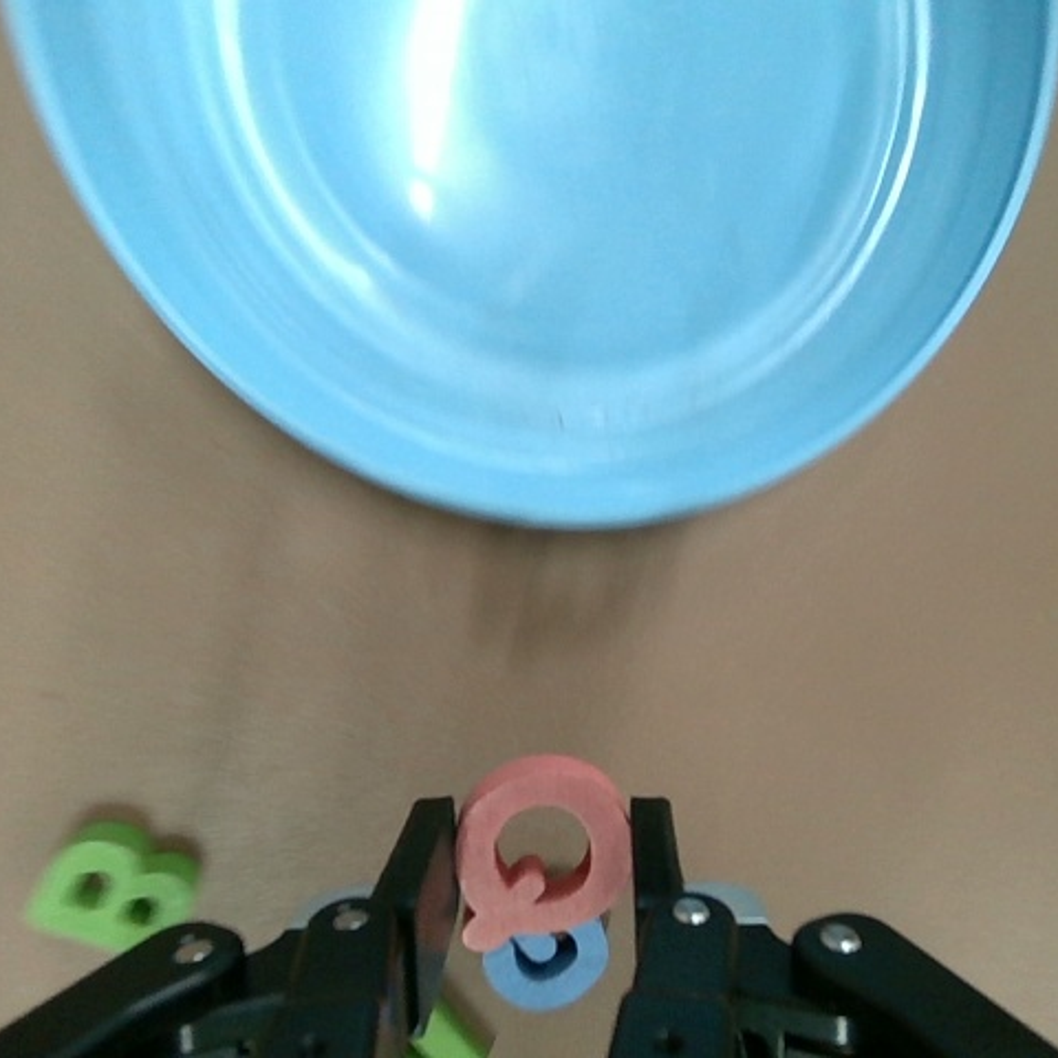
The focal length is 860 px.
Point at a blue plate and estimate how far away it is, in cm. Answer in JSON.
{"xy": [558, 263], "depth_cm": 18.6}
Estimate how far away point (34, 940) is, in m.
0.197
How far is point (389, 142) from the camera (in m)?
0.175
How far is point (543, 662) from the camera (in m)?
0.209
